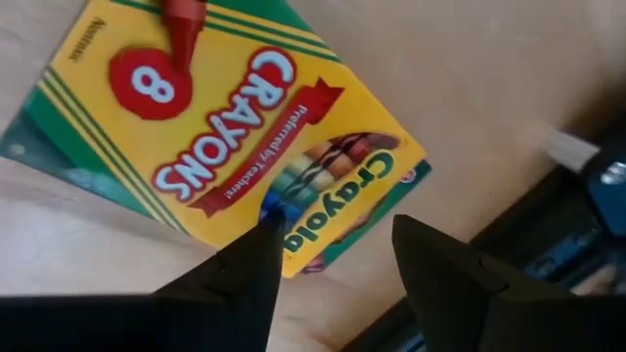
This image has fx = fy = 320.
(1) in my own camera frame should I move up or down so I'm pointing straight at the yellow-green crayon box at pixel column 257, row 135
(A) down (B) up
Solution: B
(2) The gripper must shift which way to line up with the yellow-green crayon box, left or right?
(A) left (B) right
Solution: A
